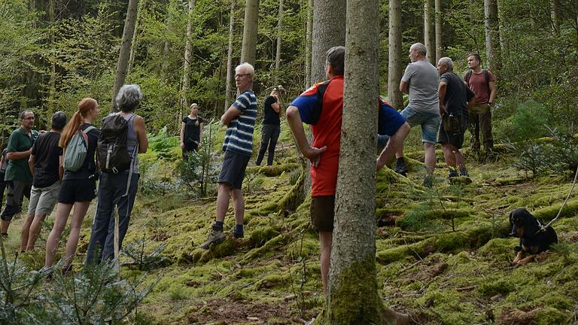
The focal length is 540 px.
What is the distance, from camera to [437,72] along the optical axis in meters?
8.24

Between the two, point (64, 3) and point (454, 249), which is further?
point (64, 3)

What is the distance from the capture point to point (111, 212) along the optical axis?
20.8 feet

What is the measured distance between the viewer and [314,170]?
4.05 meters

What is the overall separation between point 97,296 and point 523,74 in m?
10.5

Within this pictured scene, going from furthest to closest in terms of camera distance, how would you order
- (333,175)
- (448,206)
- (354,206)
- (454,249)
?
(448,206)
(454,249)
(333,175)
(354,206)

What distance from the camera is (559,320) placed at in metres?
3.49

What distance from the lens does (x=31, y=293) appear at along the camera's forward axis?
3785 millimetres

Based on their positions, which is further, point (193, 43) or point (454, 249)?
point (193, 43)

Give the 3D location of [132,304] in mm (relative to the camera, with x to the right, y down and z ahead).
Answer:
(-1014, 917, 3504)

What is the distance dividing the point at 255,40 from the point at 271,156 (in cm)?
256

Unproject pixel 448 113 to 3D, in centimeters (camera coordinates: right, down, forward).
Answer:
(245, -75, 833)

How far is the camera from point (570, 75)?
8.98 metres

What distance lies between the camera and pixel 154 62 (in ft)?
82.6

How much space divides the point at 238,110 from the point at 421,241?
8.71 feet

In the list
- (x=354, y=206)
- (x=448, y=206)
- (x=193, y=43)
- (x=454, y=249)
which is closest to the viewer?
(x=354, y=206)

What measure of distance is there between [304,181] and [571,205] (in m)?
3.09

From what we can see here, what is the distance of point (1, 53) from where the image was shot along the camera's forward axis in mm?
23688

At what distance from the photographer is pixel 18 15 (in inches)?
976

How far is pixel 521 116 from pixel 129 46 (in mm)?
7671

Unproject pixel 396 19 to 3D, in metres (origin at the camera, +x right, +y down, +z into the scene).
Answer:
(1.98, -2.63, 9.95)

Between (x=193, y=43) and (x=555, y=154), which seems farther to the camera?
(x=193, y=43)

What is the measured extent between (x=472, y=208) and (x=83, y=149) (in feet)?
15.1
